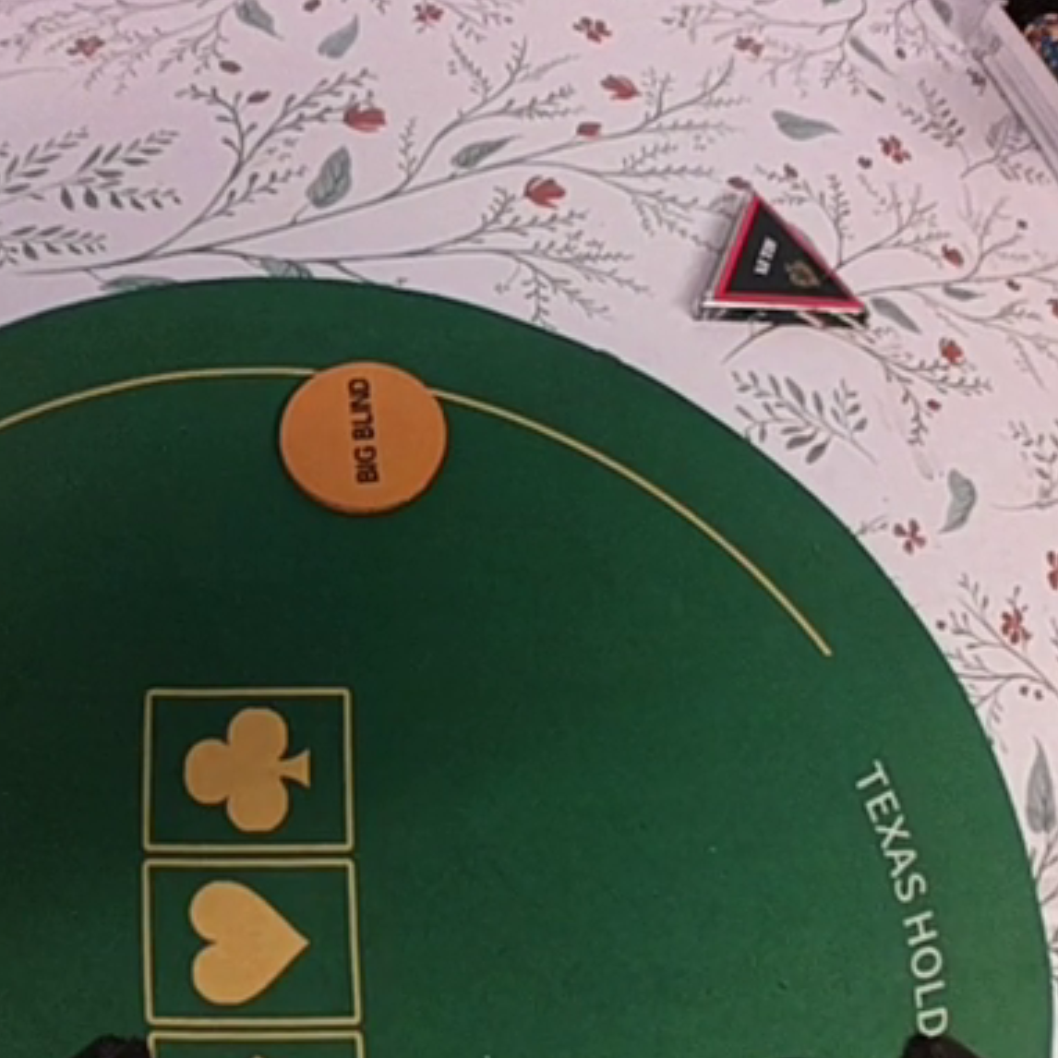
If the orange disc at (361, 427) and the dark red-edged triangular marker at (774, 275) traded places, would the dark red-edged triangular marker at (774, 275) end up to the left or right of the orange disc at (361, 427)?
left
Which side, left or right, should the arm veer to avoid clipping the orange disc at (361, 427)?
right
